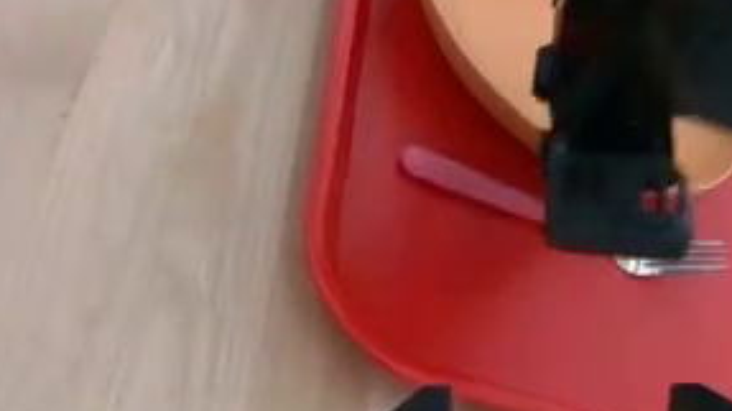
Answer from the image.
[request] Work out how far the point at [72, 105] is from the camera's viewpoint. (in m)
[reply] 0.353 m.
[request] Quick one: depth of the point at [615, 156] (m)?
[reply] Close to 0.306 m.
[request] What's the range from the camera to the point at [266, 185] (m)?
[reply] Approximately 0.371 m.
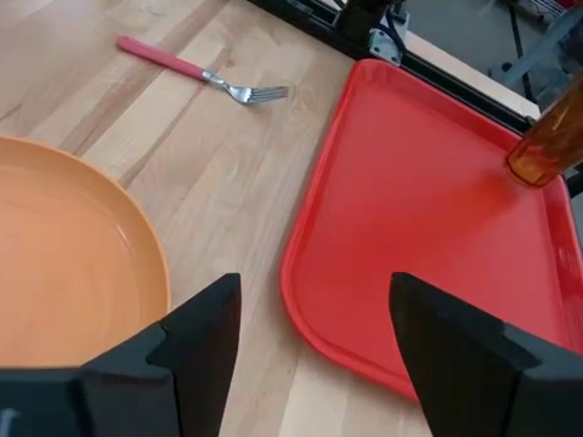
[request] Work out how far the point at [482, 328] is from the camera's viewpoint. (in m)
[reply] 0.072 m.
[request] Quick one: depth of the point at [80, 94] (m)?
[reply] Close to 0.357 m.
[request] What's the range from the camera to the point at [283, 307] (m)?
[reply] Approximately 0.319 m.
